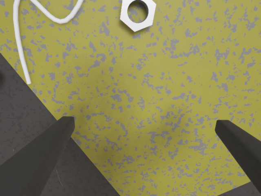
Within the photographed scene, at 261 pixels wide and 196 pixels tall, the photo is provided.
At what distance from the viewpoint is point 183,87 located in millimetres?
186

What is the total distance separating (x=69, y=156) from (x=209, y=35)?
0.19m

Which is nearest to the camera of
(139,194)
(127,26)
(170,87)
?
(127,26)

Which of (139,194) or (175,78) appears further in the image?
(139,194)

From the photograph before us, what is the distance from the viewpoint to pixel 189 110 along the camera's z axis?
0.641 ft

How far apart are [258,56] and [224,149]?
0.346 feet

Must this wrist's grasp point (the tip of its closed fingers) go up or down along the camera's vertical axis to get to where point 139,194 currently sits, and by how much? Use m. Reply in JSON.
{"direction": "down", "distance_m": 0.104}

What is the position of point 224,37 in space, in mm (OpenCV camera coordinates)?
(84, -54, 169)

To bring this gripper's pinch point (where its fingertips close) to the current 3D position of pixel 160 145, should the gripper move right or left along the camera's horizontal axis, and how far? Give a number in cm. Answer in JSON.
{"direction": "right", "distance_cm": 2.4}

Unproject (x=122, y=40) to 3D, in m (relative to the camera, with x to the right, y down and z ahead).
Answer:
(-0.007, -0.050, 0.167)

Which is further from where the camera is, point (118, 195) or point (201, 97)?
point (118, 195)

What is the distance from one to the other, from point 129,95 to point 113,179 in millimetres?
108

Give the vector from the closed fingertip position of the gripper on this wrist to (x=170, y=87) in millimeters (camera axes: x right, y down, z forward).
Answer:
(30, -26, 67)

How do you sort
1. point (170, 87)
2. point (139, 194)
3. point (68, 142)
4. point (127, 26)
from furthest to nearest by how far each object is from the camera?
point (139, 194)
point (68, 142)
point (170, 87)
point (127, 26)

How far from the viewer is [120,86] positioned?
183mm

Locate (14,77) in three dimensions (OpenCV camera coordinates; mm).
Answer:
(-108, -19, 177)

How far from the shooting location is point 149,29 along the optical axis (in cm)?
16.5

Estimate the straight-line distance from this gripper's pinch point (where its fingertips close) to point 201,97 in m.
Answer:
0.10

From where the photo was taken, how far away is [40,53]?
0.17 meters

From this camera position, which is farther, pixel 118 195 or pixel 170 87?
pixel 118 195

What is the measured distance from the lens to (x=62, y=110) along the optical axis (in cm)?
19.0

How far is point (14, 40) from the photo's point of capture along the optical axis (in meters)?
0.16

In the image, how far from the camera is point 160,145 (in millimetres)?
210

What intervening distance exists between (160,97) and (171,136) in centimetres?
4.9

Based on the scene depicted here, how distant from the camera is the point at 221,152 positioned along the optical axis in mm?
217

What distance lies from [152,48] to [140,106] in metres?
0.06
